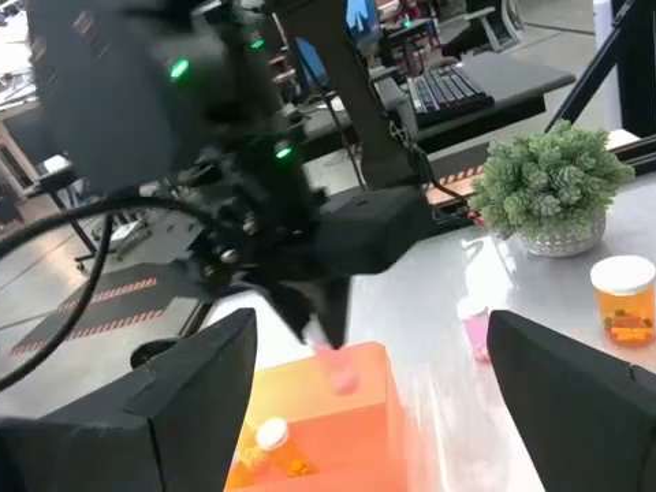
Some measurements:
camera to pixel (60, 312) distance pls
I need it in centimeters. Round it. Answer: About 346cm
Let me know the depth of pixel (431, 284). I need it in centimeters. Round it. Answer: About 55cm
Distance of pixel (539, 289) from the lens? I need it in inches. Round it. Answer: About 18in
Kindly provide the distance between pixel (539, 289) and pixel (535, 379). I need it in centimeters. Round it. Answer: About 42cm
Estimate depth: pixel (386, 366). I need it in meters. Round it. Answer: About 0.38m
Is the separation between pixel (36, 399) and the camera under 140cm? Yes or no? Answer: No
